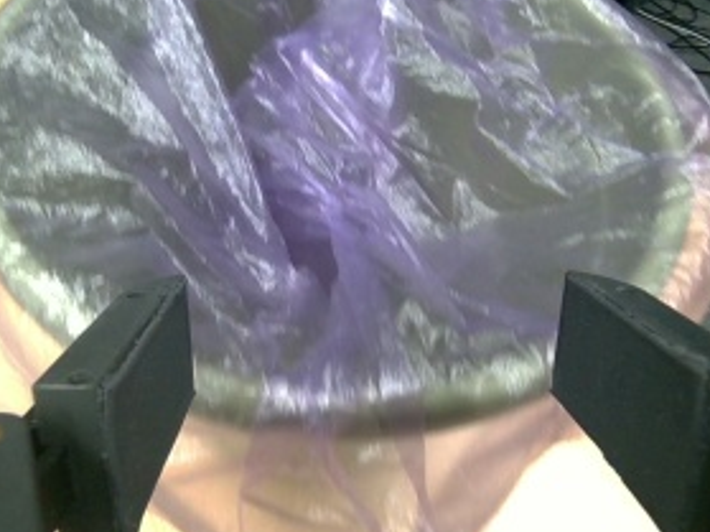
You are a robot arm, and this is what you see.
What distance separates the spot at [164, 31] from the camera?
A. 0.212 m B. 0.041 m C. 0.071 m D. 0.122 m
A
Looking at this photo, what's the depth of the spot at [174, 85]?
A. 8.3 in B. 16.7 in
A
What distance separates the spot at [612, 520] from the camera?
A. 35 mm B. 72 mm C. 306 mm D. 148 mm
C
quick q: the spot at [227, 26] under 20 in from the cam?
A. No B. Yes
B
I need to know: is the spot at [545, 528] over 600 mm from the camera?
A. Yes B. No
B
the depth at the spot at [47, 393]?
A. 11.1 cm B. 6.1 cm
B
